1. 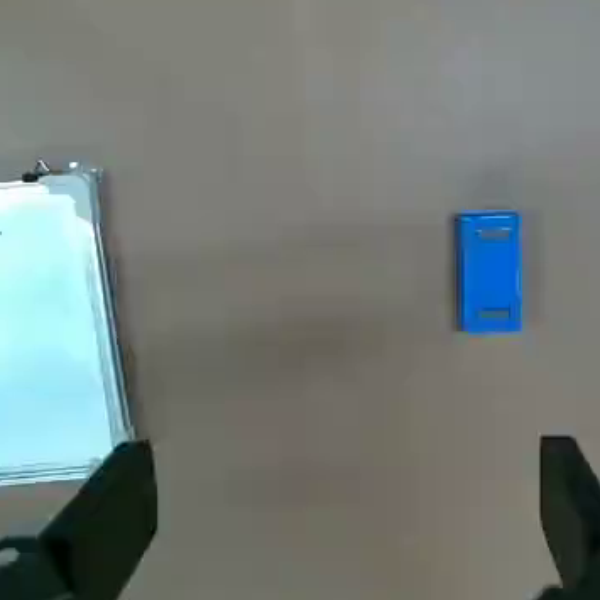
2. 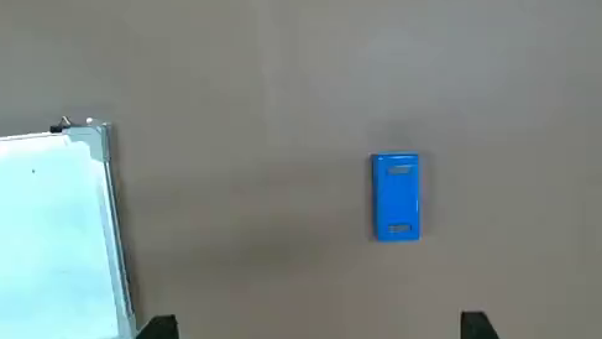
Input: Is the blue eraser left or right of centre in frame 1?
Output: right
